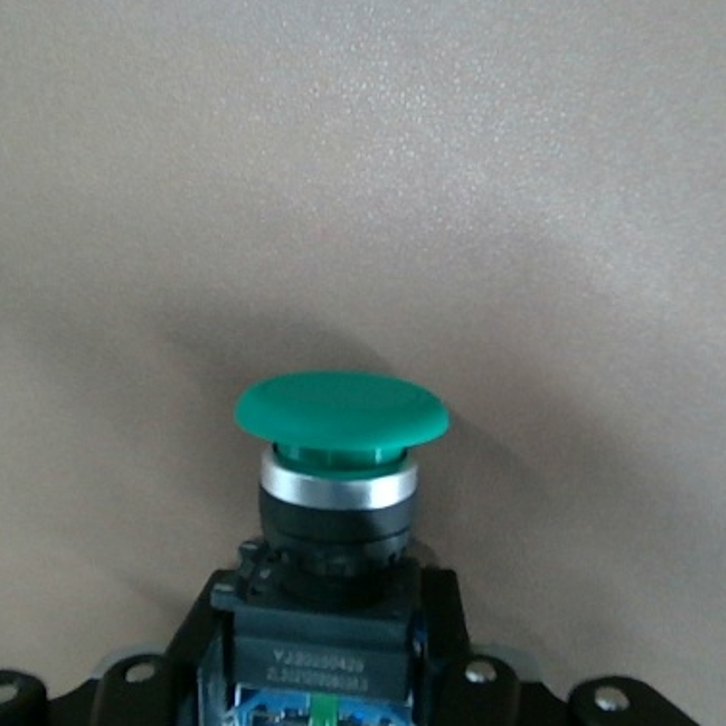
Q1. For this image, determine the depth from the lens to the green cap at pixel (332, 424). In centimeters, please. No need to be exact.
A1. Approx. 13 centimeters.

